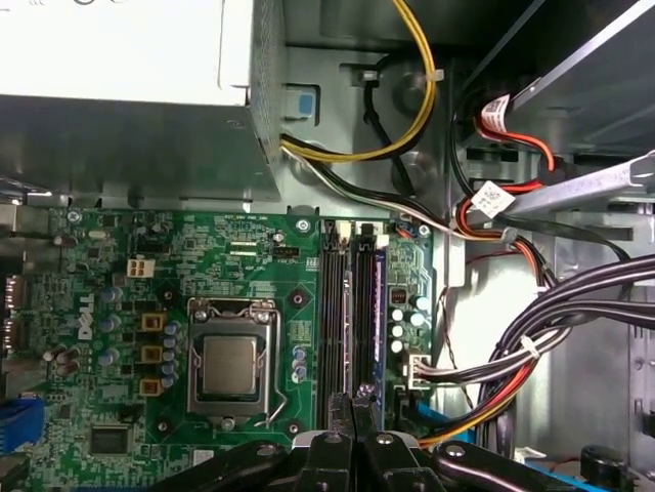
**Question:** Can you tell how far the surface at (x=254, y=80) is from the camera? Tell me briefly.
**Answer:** The camera is 10.8 centimetres from the surface at (x=254, y=80).

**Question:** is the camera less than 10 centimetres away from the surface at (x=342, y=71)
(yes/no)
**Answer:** no

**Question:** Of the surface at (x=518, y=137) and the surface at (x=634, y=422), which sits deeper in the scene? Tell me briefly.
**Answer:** Probably the surface at (x=634, y=422).

